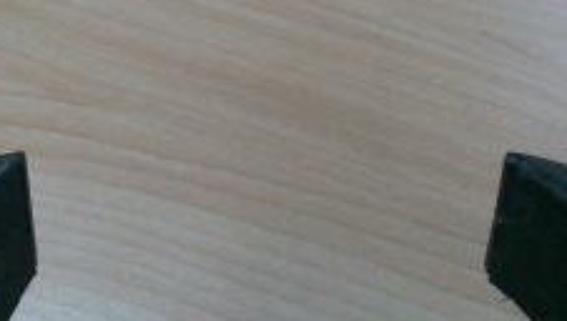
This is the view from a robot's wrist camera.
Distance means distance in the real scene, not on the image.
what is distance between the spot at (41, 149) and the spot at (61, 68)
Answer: Approximately 0.037 metres.
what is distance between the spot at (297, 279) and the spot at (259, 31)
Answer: Approximately 0.103 metres.
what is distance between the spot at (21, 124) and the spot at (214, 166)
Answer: Approximately 0.069 metres.
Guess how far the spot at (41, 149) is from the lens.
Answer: Approximately 0.172 metres.
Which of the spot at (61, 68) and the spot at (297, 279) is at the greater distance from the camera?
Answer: The spot at (61, 68).
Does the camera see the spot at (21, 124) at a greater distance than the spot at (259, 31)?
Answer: No.
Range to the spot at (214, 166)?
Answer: Approximately 0.176 metres.
